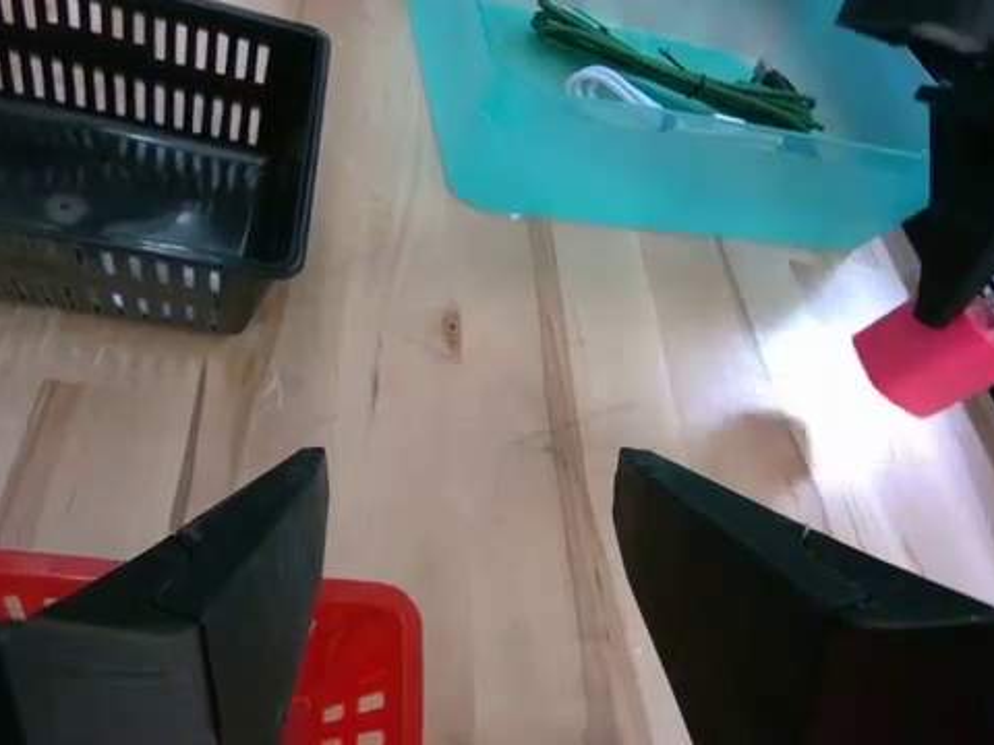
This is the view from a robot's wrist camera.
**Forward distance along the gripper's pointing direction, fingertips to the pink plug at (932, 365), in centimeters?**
12.7 cm

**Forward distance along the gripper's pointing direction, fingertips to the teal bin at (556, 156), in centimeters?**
18.4 cm

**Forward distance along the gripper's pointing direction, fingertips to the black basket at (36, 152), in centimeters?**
15.5 cm

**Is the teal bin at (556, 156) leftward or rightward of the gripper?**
right

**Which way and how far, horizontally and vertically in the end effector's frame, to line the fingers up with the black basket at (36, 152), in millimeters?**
148 mm left and 45 mm up

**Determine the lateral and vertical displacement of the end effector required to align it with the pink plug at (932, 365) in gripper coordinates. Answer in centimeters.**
17.2 cm right and 2.6 cm down

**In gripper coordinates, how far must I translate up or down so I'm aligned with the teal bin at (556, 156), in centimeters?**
4.1 cm up

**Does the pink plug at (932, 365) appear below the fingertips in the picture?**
no

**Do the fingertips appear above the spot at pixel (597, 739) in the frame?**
yes

